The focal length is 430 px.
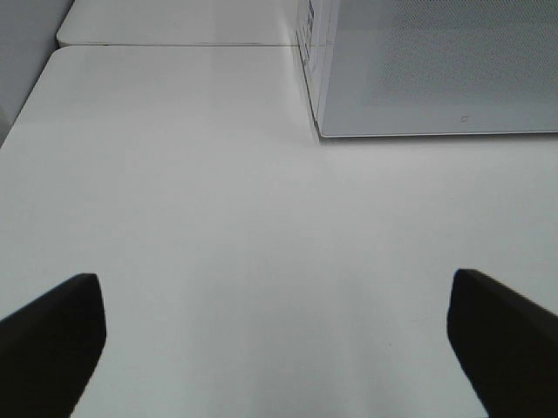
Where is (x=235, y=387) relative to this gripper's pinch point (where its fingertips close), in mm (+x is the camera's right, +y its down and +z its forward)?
(-33, 125, 222)

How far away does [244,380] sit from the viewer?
0.347 metres

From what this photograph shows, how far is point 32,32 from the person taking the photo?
626mm

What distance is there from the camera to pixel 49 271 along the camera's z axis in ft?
1.357

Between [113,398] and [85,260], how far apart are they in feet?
0.453

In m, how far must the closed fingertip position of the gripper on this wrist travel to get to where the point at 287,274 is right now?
0.294

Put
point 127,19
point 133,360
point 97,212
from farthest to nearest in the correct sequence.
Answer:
point 127,19
point 97,212
point 133,360

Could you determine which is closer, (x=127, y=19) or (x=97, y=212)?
(x=97, y=212)

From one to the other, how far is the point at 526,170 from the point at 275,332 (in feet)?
1.132

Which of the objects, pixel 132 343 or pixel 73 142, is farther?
pixel 73 142

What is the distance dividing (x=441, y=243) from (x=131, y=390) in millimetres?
312

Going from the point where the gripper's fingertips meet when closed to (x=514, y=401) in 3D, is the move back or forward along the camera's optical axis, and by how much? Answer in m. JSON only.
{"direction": "back", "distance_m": 0.027}

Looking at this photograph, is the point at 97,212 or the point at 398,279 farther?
the point at 97,212

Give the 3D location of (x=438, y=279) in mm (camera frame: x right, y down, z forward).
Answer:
(151, 85, 406)

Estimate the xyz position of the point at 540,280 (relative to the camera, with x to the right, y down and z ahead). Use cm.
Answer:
(24.5, 8.5, 40.5)

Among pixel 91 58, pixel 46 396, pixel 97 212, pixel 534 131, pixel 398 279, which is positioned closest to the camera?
pixel 46 396

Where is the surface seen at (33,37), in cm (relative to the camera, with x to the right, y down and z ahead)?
(-35.3, -22.0, 62.8)

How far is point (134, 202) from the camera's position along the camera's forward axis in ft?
1.544

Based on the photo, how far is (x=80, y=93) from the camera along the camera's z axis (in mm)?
603

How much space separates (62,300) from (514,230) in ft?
1.478

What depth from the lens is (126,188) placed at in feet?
1.589

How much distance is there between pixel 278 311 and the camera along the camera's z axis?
386 millimetres

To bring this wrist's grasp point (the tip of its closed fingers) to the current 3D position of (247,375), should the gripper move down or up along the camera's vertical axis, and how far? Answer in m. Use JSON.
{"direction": "down", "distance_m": 0.118}

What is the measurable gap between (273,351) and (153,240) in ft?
0.545

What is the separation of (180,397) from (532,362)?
1.012 feet

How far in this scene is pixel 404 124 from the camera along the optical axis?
1.684 feet

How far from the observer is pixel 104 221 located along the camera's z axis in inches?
17.86
